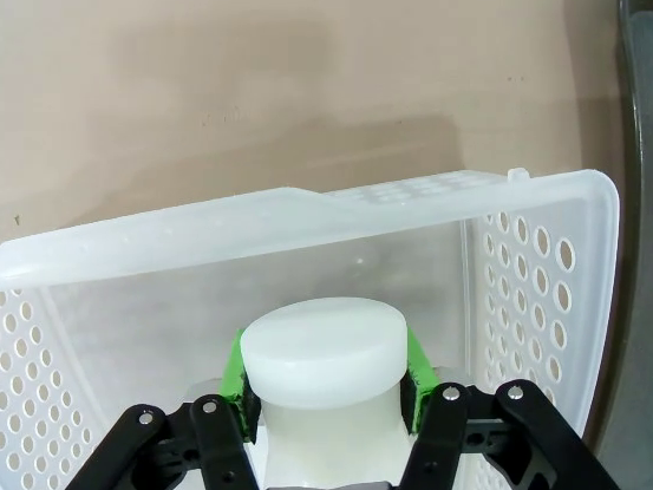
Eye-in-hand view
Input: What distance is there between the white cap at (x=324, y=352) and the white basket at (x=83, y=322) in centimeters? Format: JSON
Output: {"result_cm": 12.0}
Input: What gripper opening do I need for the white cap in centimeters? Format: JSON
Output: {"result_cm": 4.8}
